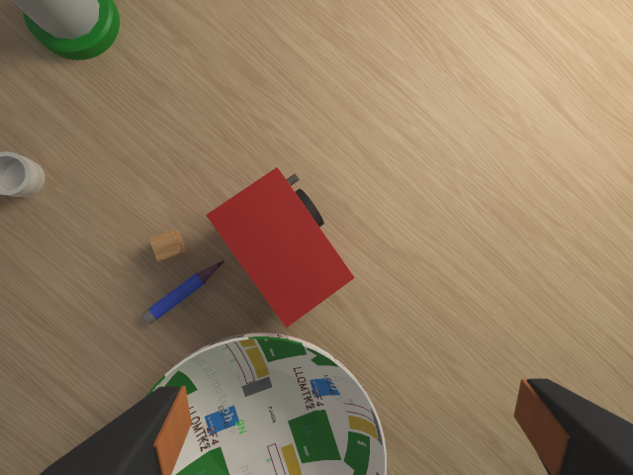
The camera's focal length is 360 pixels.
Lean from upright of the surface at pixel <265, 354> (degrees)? 51 degrees
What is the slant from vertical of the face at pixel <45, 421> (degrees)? 90 degrees
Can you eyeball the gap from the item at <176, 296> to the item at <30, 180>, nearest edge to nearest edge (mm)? 170 millimeters
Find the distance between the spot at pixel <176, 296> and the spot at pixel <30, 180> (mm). 186 millimeters
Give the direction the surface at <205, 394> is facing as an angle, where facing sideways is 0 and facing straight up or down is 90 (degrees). 56 degrees
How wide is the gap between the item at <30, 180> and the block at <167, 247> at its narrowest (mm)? 130 millimeters
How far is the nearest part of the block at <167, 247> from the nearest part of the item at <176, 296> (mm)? 25 millimeters
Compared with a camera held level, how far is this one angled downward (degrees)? 84 degrees
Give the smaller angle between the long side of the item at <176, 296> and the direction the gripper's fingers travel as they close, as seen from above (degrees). 36 degrees
